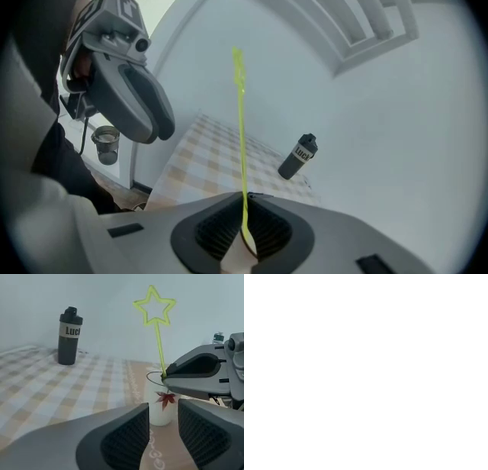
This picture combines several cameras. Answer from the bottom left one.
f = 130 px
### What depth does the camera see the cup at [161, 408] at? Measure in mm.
230 millimeters

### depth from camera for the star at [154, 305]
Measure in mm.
620 millimeters

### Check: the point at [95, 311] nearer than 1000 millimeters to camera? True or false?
true

